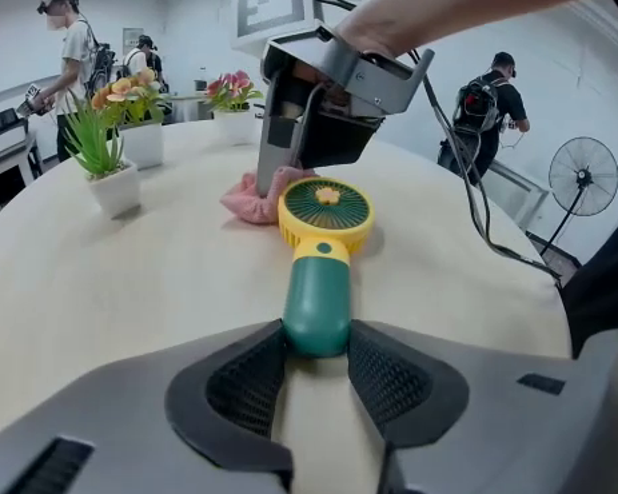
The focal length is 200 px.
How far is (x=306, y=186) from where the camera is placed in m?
0.164

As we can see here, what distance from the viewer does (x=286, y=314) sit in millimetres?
107

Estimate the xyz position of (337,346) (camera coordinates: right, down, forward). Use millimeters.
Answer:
(14, 52, 102)

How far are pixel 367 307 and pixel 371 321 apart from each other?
0.036ft

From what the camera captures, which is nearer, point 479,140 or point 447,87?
point 479,140

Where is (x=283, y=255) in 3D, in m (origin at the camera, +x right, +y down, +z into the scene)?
(-0.021, 0.007, 0.167)

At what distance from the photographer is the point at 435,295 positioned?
152mm

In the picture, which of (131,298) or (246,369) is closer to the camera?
(246,369)

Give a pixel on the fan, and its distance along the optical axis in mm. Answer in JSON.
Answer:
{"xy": [325, 214], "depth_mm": 143}

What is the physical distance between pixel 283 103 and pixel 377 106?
0.073 meters

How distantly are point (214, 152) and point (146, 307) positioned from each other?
1.068 ft

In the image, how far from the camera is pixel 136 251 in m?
0.147

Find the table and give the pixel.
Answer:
[87, 287]

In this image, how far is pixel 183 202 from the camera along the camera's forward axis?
208 mm

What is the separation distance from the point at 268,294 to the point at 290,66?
0.172 metres

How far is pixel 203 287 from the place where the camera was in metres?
0.134

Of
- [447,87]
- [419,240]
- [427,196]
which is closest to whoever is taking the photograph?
[419,240]

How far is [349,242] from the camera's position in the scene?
146mm

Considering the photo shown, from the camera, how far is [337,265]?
11.6cm
